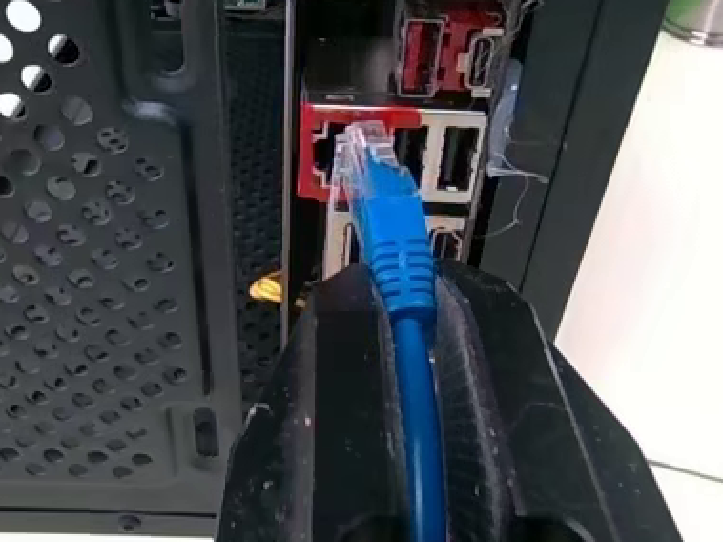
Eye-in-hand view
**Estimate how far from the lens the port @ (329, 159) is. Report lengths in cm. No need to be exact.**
roughly 13 cm

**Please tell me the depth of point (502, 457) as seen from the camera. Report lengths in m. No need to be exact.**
roughly 0.06 m

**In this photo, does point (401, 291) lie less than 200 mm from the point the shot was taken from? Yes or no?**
yes

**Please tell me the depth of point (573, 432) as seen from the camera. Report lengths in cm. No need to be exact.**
roughly 7 cm

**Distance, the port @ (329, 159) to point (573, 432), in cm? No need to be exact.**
roughly 8 cm

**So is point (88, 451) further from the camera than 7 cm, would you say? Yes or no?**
yes

